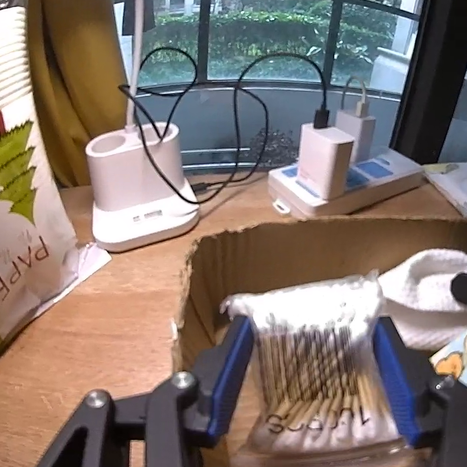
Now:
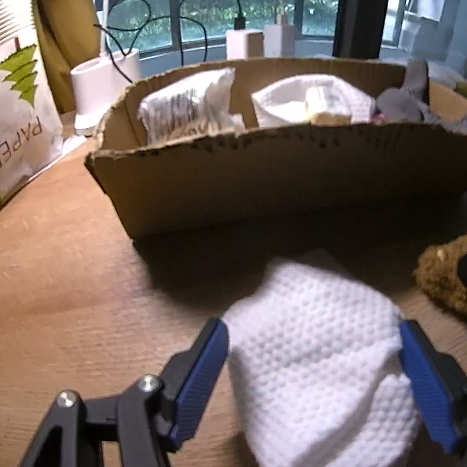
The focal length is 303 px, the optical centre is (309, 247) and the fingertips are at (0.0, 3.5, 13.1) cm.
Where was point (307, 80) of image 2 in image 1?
[438, 256]
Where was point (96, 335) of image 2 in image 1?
out of view
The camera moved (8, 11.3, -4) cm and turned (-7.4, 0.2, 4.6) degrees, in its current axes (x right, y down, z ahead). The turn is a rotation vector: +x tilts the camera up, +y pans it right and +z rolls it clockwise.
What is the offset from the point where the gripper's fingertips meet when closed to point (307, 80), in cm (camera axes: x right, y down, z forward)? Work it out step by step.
Same point in image 1: (438, 256)
Lens distortion: too large to triangulate
Estimated depth ≈ 21.7 cm
Right of the camera ≈ -0.2 cm
Down from the camera ≈ -13.5 cm
Offset = (right, down, depth) - fingertips = (-0.2, -13.5, 21.7) - (0.0, 3.5, 13.1) = (-0.2, -17.0, 8.6) cm
Between the fingers? no
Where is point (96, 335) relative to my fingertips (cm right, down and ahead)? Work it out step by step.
Same point in image 1: out of view, so can't triangulate
Estimated depth ≈ 12.5 cm
Right of the camera ≈ -11.2 cm
Down from the camera ≈ 4.6 cm
Offset = (right, down, depth) - fingertips = (-11.2, 4.6, 12.5) - (0.0, 3.5, 13.1) = (-11.2, 1.1, -0.6) cm
Between the fingers? no
